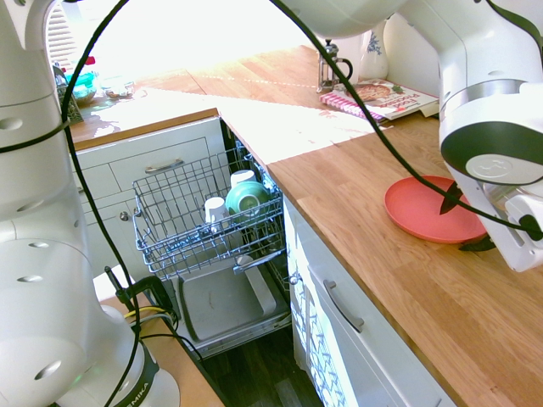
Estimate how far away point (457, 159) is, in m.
0.336
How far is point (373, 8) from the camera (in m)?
0.219
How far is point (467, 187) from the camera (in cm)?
49.1
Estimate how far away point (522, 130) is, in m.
0.292
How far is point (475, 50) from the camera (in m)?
0.341
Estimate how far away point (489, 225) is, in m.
0.467
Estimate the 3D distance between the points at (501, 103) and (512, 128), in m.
0.025
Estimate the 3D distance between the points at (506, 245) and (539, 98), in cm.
23.3
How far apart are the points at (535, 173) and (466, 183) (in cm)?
17.4
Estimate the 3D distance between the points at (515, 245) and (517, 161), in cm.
17.8
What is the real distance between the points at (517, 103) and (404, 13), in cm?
13.7
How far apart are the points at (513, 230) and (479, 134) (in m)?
0.202
